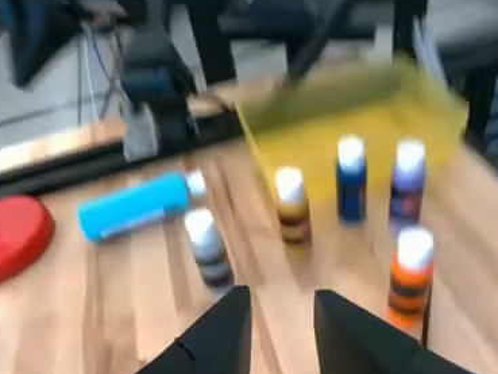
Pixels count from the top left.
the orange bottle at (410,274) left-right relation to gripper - right
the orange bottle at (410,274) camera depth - 0.355 m
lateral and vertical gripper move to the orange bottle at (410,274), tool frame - 0.126 m right, then 0.101 m down
